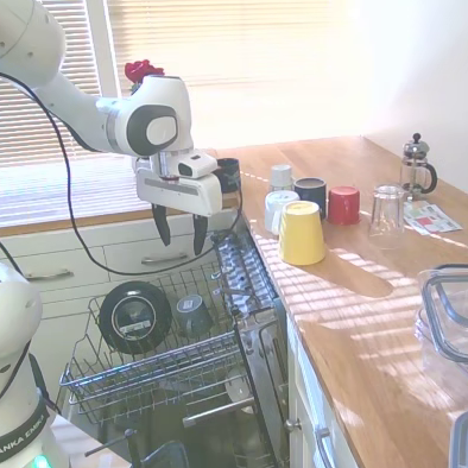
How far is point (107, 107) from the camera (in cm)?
77.4
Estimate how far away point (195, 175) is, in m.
0.835
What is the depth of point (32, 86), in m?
0.613
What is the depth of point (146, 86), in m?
0.795
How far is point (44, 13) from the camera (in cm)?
56.6
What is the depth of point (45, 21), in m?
0.566
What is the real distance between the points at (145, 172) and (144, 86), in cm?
19.2
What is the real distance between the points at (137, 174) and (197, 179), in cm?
16.8
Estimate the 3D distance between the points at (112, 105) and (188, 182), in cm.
18.8
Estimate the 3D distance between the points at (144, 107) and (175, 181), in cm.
17.2
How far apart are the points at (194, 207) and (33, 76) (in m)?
0.374
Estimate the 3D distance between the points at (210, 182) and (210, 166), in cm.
2.9
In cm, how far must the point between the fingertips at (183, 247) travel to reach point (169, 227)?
5.4
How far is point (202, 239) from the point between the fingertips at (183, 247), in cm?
5.9
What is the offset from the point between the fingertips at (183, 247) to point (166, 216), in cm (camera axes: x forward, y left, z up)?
0.0, 3.5, 6.5
